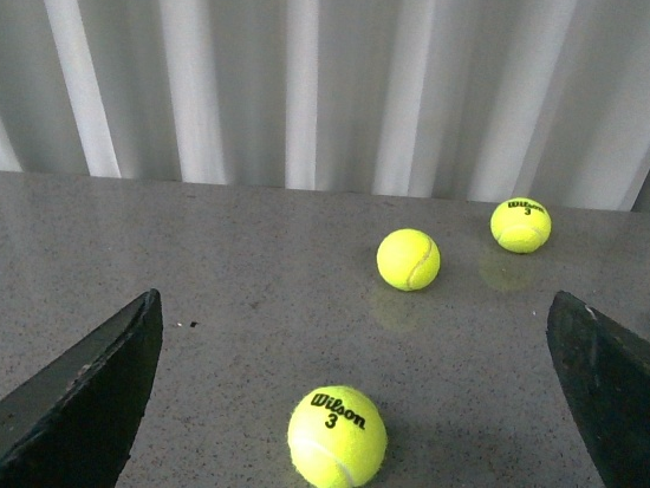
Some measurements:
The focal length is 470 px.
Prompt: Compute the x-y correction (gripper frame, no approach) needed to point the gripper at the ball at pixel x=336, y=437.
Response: 1.0 cm to the right, then 20.9 cm down

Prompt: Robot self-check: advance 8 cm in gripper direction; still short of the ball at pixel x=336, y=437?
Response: yes

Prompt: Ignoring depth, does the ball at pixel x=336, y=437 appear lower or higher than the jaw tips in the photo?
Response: lower

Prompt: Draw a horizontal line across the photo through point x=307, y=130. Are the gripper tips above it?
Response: no

